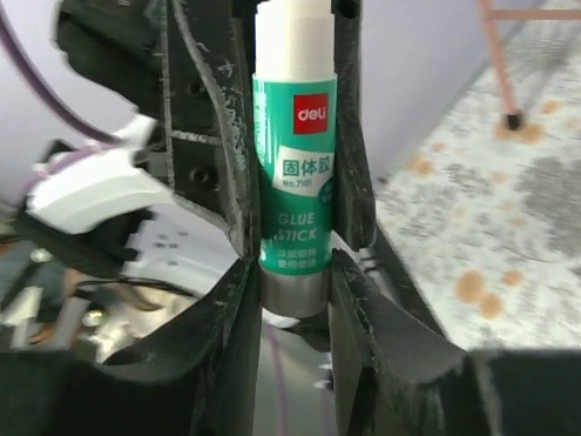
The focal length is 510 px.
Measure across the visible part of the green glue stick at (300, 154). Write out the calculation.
Physical span ~ 1.7 cm
Opposite edges: (257, 154), (333, 154)
Span in the image = 333 - 257 = 76 px
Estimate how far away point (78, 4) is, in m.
0.235
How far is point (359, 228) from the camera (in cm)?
12.0
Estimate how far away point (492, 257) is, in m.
0.583
